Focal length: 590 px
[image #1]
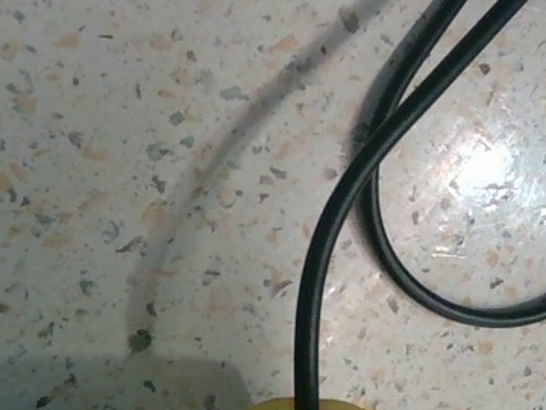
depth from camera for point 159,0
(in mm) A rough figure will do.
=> 90 millimeters.
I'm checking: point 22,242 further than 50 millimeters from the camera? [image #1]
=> Yes
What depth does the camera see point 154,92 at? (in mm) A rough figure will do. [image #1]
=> Its depth is about 92 millimeters.
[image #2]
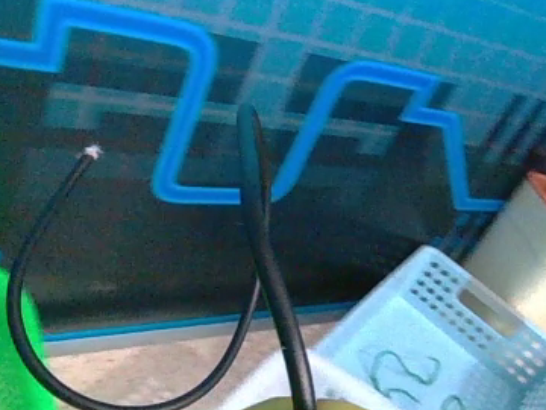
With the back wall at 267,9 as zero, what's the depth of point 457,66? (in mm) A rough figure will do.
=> Roughly 119 millimeters farther from the camera.
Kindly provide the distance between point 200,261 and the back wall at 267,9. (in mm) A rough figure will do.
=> Around 251 millimeters, point to point.
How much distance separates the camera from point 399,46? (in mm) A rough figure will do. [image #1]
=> I'd say 102 millimeters.
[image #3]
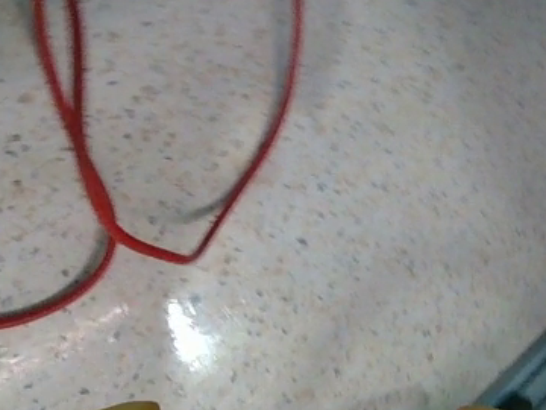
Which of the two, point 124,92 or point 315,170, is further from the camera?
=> Point 315,170 lies farther out.
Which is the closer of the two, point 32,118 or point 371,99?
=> The nearer one is point 32,118.
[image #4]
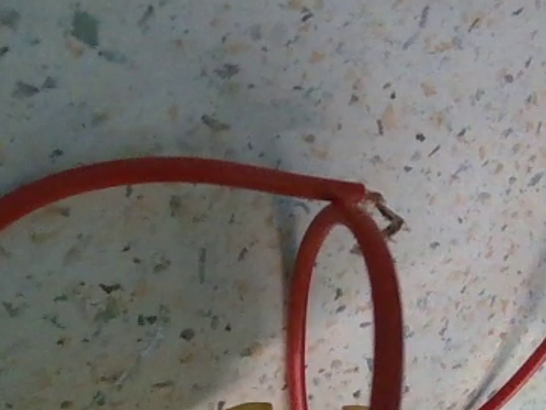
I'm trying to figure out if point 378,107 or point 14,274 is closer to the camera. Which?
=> The nearer one is point 14,274.
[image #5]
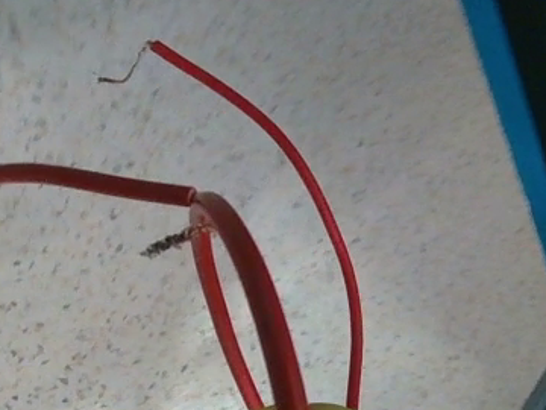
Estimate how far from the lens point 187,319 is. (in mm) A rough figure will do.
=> It's 255 millimeters away.
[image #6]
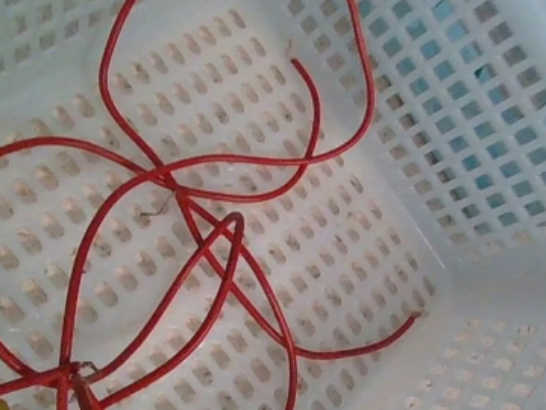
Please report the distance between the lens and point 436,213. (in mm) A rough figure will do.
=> Maybe 283 millimeters.
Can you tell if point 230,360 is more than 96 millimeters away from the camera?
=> Yes
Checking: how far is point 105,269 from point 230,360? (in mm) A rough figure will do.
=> That's roughly 61 millimeters.
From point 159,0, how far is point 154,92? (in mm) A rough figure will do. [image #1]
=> Close to 14 millimeters.
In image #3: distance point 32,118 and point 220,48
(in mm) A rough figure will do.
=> Straight line: 65 millimeters.
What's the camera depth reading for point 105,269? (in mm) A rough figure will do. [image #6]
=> Close to 223 millimeters.
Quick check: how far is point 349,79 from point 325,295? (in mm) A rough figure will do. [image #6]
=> 100 millimeters
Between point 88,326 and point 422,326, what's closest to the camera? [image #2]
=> Point 88,326 is in front.
